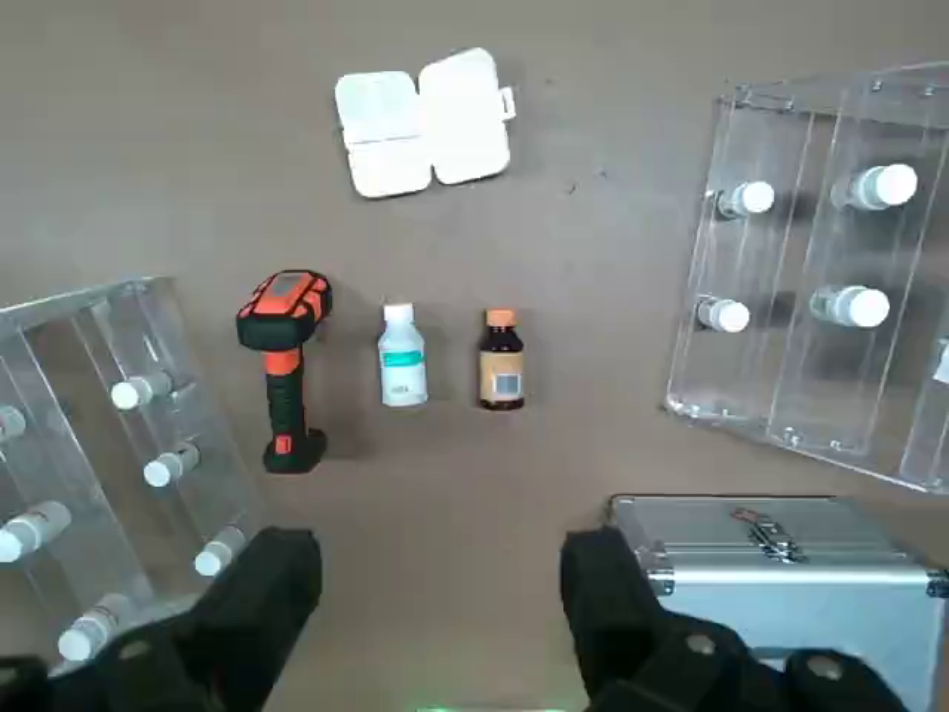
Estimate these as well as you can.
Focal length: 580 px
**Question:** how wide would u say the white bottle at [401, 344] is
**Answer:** 4.3 cm

